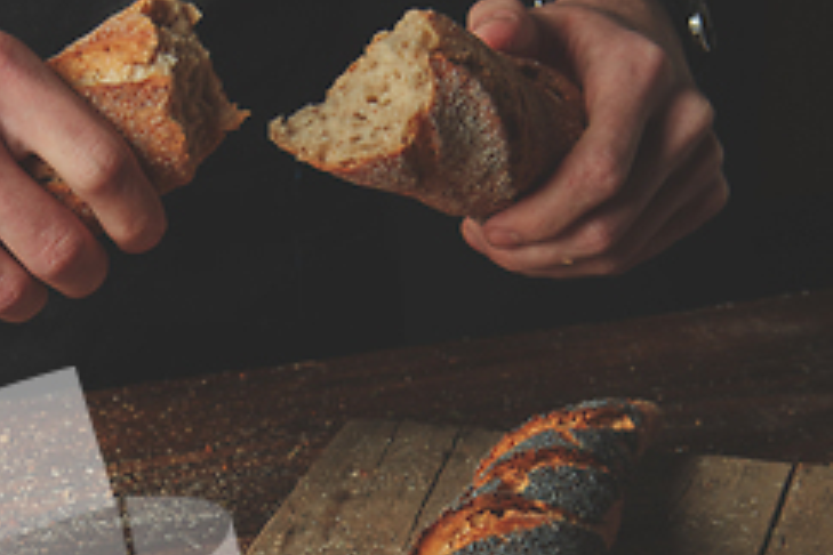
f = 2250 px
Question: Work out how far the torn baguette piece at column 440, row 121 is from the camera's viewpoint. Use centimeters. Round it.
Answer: around 90 cm

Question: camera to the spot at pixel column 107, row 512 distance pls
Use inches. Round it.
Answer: around 40 in

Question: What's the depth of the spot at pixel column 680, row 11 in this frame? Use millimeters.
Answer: around 1104 mm

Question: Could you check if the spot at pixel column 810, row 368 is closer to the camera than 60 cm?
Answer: no

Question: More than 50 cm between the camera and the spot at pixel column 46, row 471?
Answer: yes

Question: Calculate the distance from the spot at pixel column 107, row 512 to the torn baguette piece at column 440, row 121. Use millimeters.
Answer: around 240 mm

